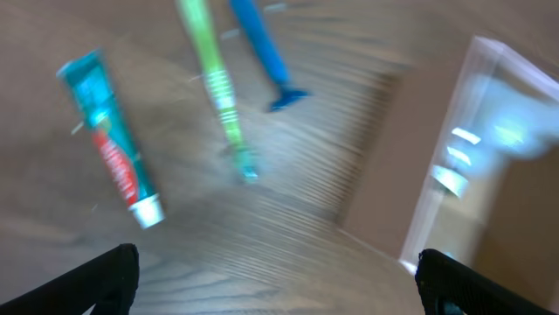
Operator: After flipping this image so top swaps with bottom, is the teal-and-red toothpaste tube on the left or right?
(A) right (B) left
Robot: (B)
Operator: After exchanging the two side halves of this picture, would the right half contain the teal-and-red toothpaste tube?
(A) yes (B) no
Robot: (A)
